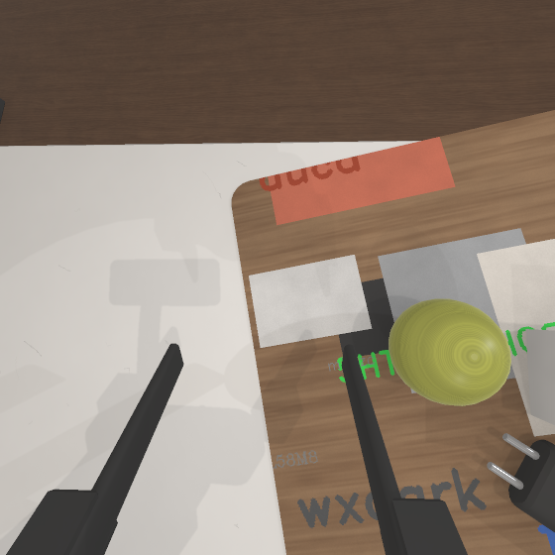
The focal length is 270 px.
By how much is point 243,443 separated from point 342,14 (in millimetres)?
1365

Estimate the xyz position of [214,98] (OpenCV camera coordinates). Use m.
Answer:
(-0.233, -0.664, 0.988)

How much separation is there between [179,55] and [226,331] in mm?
1283

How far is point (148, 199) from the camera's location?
219 millimetres

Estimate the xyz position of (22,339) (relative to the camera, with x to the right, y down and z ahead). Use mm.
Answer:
(-204, 50, 213)

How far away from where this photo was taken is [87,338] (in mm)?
207

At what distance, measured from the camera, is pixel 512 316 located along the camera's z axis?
0.567 ft

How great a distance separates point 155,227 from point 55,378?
13.9cm

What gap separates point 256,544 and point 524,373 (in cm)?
20.3

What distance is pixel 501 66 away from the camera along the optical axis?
87.5 centimetres

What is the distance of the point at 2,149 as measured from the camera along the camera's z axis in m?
0.244

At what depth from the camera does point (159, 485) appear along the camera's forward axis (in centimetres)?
18.4

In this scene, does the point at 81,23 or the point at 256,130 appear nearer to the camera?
the point at 256,130

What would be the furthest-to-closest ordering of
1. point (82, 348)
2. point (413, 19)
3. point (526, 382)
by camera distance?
point (413, 19), point (82, 348), point (526, 382)

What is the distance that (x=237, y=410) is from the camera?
185 mm

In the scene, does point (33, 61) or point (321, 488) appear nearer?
point (321, 488)

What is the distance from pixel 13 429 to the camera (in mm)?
203
